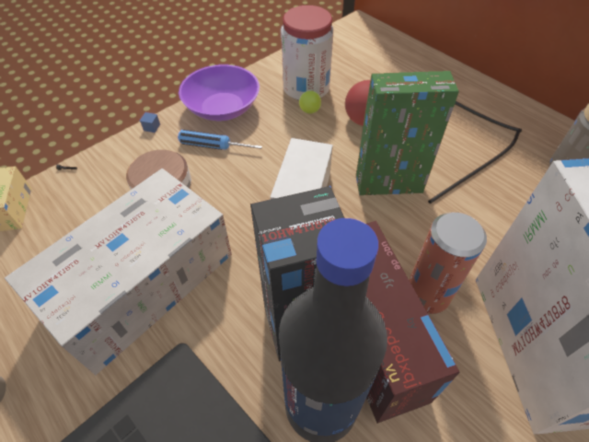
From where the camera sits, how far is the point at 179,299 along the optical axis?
0.527m

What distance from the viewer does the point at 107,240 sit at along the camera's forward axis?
478mm

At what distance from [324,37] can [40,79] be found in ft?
5.203

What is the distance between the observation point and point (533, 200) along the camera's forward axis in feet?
1.347

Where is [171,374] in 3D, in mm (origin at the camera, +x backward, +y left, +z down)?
(-466, 130, 162)

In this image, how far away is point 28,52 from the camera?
74.96 inches

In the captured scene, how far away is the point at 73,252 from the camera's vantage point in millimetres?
469

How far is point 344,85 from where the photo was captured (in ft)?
2.557

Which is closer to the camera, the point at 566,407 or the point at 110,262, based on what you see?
the point at 566,407

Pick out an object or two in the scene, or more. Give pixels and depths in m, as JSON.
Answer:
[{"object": "box", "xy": [123, 269], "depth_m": 0.456}, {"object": "block", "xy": [150, 122], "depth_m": 0.692}]

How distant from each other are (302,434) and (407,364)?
131 mm

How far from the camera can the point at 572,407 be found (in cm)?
37.6

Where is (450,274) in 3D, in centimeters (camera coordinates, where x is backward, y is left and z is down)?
(-44.0, -15.6, 5.4)

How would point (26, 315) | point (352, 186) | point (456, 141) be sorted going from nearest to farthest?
1. point (26, 315)
2. point (352, 186)
3. point (456, 141)

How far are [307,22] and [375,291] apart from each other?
1.447 feet

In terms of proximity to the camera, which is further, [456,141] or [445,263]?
[456,141]

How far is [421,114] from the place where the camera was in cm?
51.2

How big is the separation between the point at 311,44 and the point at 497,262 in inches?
16.14
